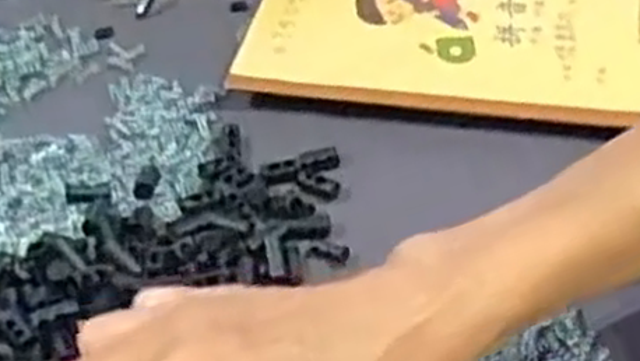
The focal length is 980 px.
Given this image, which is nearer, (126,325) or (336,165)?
(126,325)

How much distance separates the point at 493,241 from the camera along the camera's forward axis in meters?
0.309

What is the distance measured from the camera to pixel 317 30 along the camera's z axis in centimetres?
50.0

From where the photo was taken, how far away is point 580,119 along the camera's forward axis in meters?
0.448

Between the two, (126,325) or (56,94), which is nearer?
(126,325)

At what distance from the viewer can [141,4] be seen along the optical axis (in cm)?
54.6

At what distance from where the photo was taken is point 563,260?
0.991 ft

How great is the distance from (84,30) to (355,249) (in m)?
0.211

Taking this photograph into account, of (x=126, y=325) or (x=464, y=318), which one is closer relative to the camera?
(x=464, y=318)

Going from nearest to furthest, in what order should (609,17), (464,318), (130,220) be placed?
1. (464,318)
2. (130,220)
3. (609,17)

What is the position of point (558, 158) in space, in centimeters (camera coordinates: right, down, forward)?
(11.0, -1.0, 44.5)

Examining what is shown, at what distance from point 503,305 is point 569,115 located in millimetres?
177

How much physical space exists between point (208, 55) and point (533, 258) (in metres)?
0.265

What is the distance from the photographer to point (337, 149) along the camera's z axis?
0.454 metres

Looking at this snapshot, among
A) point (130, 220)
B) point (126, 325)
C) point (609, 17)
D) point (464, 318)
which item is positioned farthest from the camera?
point (609, 17)

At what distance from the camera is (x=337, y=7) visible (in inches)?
20.08

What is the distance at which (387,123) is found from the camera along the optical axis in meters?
0.458

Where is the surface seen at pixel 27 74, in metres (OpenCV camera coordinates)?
(-0.148, -0.054, 0.516)

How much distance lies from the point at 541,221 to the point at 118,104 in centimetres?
25.4

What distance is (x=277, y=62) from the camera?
1.598ft

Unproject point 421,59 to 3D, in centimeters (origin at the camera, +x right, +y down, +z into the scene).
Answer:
(5.0, -5.9, 47.9)

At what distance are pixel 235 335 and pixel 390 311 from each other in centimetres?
4.7
